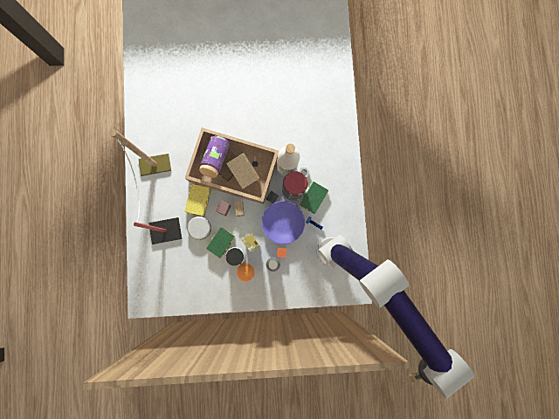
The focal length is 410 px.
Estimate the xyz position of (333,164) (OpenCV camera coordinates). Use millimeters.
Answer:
(208, -175, 1593)

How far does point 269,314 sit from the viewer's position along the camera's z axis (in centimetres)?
221.1

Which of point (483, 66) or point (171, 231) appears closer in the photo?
point (171, 231)

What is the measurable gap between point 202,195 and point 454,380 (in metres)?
1.008

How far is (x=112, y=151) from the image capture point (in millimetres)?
2292

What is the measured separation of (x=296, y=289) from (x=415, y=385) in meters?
1.123

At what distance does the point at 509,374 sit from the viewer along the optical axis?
7.225 ft

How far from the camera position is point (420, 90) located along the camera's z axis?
2.366 meters

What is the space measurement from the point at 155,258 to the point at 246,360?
519 millimetres

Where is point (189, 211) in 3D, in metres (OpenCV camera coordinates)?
(-0.333, 0.008, 1.528)

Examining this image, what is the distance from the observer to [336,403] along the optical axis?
216.8cm

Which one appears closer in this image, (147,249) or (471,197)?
(147,249)

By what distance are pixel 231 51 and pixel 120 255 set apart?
125.8 centimetres

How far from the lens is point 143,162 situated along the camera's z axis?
156.4cm

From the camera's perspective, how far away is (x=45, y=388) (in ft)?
7.046

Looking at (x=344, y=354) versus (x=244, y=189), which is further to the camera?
(x=244, y=189)

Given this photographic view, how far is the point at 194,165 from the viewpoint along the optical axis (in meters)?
1.538
